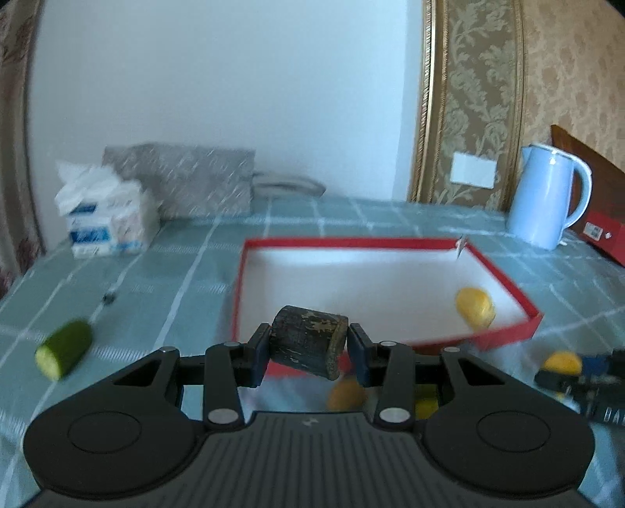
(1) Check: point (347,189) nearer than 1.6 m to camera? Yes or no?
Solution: yes
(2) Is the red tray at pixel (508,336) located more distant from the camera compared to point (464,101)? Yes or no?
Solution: no
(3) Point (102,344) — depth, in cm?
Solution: roughly 21.7 cm
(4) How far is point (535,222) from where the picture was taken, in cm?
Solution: roughly 52.5 cm
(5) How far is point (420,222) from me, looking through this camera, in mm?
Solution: roughly 579 mm
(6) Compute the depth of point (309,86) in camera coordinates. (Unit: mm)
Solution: roughly 701 mm
